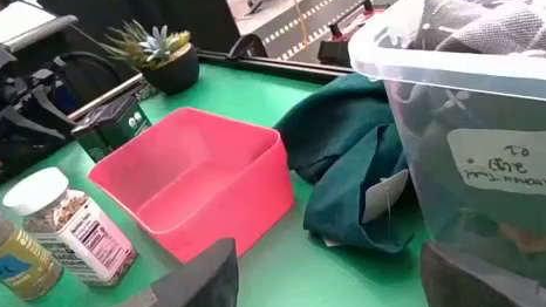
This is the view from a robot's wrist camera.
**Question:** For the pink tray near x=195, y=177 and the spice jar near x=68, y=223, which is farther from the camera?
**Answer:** the pink tray

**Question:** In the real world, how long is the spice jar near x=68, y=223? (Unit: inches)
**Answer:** 4.4in

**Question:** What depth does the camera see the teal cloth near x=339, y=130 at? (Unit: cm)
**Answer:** 30.4cm

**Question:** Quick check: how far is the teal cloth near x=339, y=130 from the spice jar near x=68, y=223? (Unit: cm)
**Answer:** 22.8cm

